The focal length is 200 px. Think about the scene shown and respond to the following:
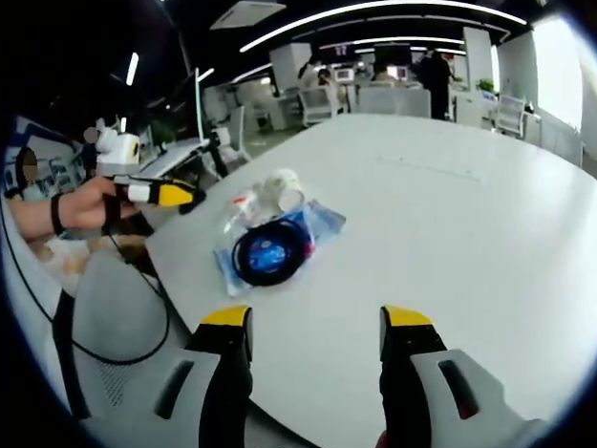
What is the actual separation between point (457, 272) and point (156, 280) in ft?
1.775

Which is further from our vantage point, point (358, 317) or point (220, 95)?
point (220, 95)

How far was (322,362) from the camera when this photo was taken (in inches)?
7.17

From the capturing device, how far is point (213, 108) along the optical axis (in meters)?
3.816

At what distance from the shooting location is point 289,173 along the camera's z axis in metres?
0.417

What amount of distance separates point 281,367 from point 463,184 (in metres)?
0.488

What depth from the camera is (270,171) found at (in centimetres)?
59.6

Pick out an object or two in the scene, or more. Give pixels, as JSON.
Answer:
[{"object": "black coiled cable", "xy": [271, 251]}]

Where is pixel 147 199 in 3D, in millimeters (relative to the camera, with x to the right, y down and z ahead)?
(-208, -32, 221)

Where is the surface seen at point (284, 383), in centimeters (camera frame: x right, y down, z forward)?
(-1.8, 17.4, 17.0)

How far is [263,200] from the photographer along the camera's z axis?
472 millimetres

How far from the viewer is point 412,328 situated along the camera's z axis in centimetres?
7.3

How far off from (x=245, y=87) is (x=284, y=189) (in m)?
4.785

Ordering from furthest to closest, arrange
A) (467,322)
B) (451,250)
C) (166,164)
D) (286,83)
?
1. (286,83)
2. (166,164)
3. (451,250)
4. (467,322)

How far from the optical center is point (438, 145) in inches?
20.07

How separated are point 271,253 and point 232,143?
1.692 meters

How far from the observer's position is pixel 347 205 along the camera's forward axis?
0.381 m

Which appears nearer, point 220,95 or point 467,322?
point 467,322
